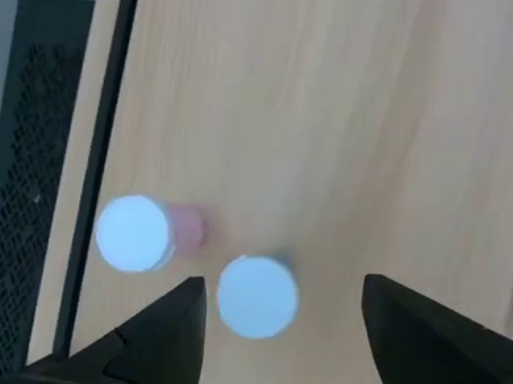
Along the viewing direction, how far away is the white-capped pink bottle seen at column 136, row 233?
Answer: 143 millimeters
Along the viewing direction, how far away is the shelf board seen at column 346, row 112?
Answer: 192 millimeters
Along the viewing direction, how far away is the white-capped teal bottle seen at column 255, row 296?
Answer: 138 millimeters
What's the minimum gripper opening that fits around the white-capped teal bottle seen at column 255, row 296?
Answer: 26 millimeters
